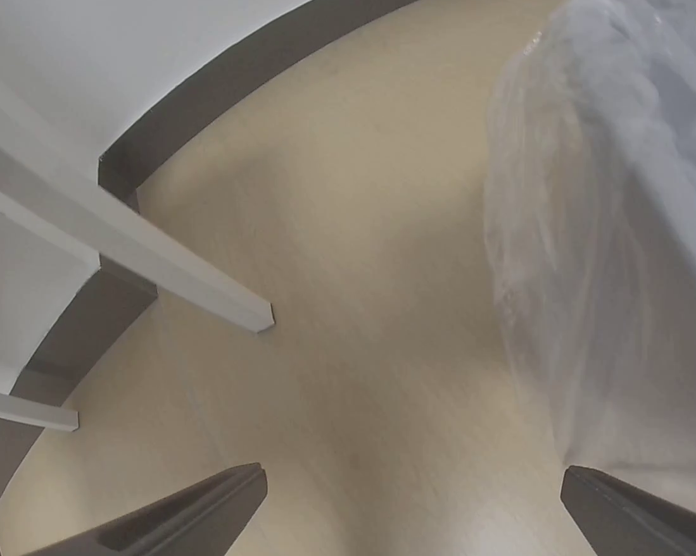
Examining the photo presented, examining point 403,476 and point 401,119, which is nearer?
point 403,476

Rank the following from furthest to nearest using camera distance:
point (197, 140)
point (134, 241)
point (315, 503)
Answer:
point (197, 140), point (315, 503), point (134, 241)

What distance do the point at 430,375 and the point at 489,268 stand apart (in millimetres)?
114

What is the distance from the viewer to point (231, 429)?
309mm

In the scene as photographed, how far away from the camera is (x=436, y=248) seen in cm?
31.4

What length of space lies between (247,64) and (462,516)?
70.7cm

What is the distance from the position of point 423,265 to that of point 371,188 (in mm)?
121

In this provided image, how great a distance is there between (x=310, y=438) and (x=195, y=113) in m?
0.566

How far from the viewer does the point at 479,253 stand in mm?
296

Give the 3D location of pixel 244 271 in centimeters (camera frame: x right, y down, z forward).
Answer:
(-12.2, -0.8, 38.7)

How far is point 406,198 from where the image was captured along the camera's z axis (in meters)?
0.351

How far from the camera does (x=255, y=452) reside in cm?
29.1

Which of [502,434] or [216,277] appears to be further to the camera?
[216,277]

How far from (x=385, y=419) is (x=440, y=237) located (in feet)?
0.595

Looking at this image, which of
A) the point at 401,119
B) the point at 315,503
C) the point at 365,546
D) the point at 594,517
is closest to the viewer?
the point at 594,517

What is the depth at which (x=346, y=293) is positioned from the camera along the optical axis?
1.072 feet

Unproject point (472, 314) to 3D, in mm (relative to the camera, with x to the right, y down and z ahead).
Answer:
(110, 31, 274)

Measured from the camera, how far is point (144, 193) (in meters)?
0.556

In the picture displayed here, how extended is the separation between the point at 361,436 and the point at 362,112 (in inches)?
16.19

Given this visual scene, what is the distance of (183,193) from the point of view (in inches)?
19.82

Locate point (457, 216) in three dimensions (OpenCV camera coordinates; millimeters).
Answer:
(110, -65, 321)

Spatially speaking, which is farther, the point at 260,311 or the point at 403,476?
the point at 260,311

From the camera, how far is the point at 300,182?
0.418 metres
